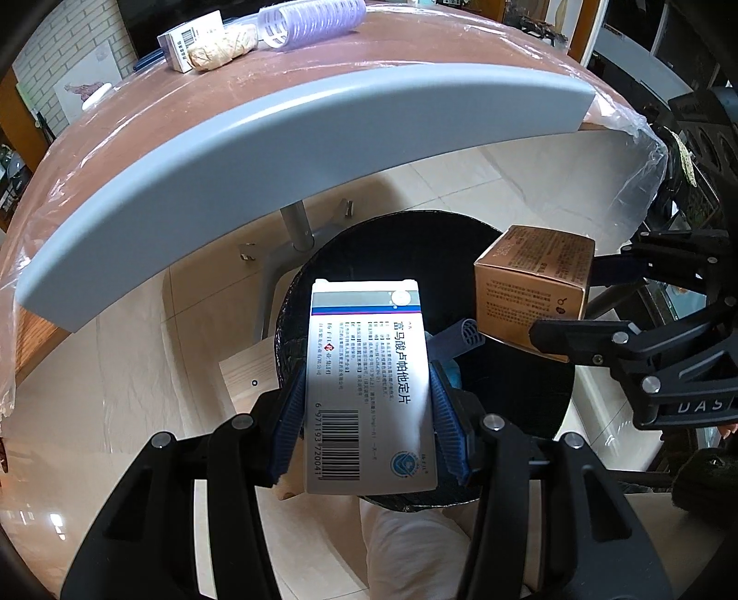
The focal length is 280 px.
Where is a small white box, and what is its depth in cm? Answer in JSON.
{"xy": [370, 442], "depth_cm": 9.5}
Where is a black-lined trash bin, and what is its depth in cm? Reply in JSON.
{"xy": [434, 249], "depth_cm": 26.2}
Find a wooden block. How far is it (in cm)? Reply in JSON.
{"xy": [254, 363], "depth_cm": 41.1}
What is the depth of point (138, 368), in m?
0.81
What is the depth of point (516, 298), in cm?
12.1
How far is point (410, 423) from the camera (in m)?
0.10
